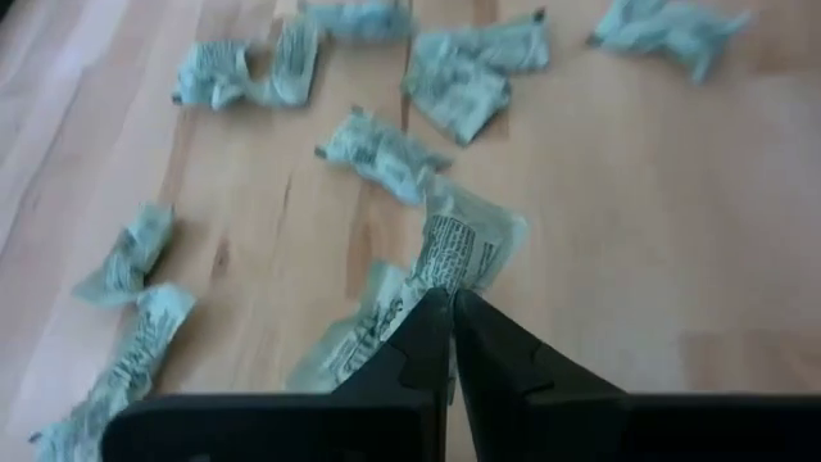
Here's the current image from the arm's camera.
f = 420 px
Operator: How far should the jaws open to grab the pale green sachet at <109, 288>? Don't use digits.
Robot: Two centimetres.
